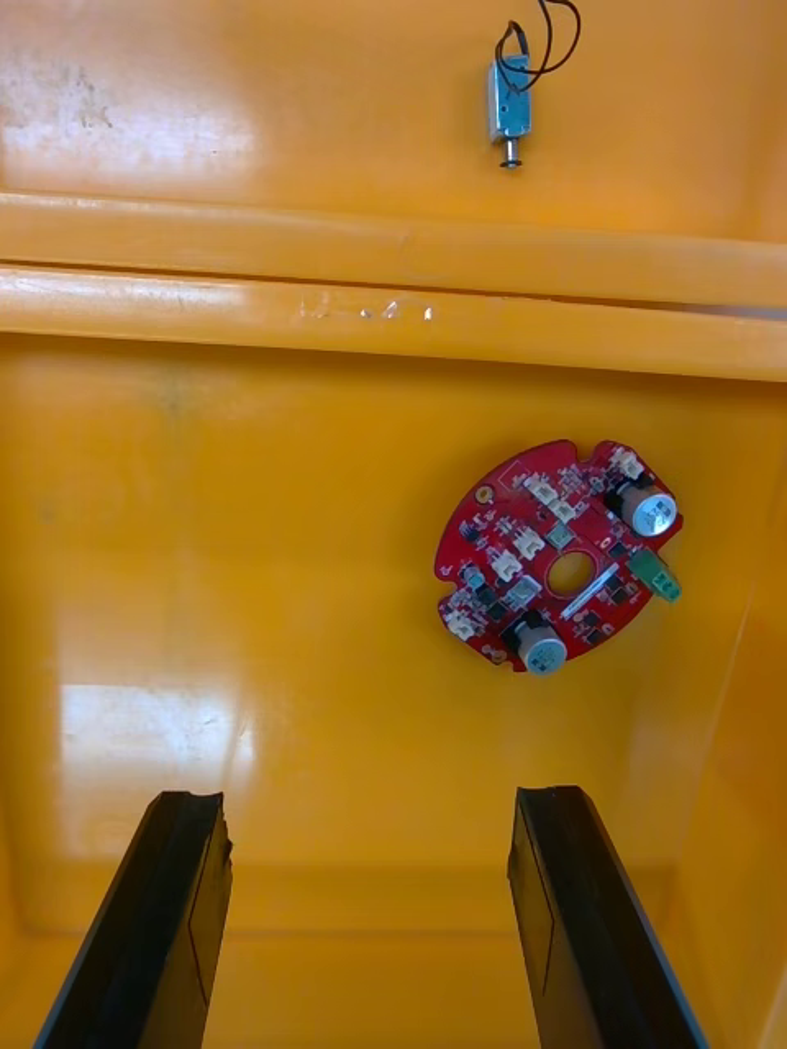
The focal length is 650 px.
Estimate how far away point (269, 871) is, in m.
0.286
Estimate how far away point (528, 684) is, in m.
0.262
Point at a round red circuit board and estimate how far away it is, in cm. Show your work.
Pixel: (500, 551)
Edge pixels: (443, 621), (664, 484)
Apparent span = √((664 - 443)² + (621 - 484)²) = 260 px
Actual span ≈ 9.1 cm
Distance from the camera = focal length × actual span / apparent span = 650 × 9.1 / 260 = 22.8 cm
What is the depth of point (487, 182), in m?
0.202
